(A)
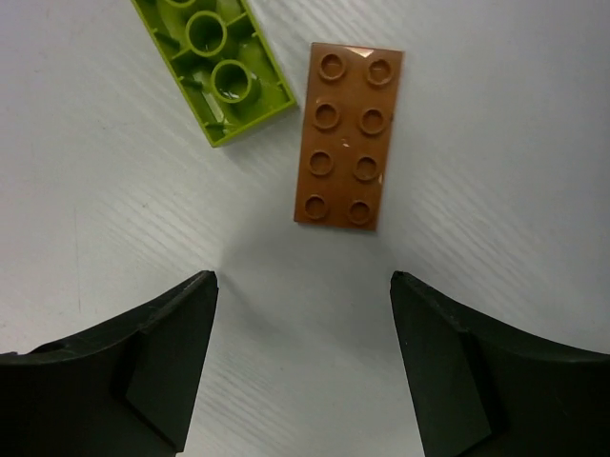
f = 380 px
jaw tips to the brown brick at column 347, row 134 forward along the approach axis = 3.1 centimeters.
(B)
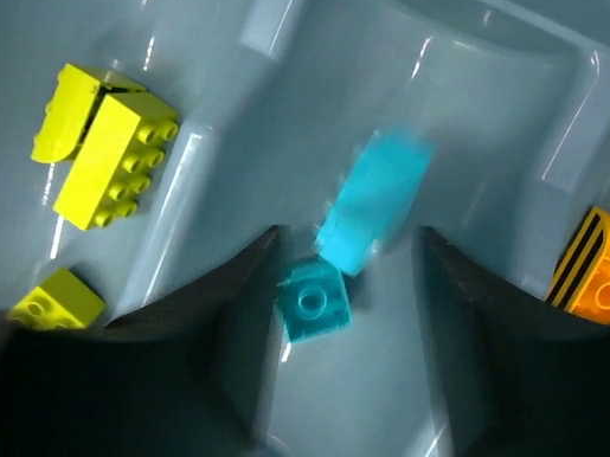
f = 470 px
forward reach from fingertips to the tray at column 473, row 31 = 9.0 centimeters.
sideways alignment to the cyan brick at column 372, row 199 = 0.9 centimeters right.
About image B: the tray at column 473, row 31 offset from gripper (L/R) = 5.1 centimeters right.
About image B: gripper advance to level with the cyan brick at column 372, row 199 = 3.2 centimeters.
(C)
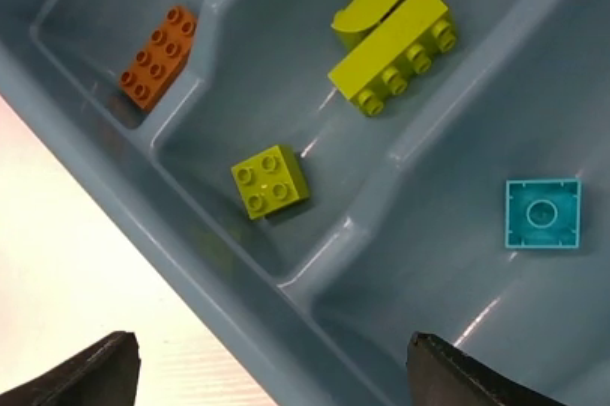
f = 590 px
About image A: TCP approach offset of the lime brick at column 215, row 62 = 4.9 centimeters.
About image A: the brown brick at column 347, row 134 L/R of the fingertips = Right.
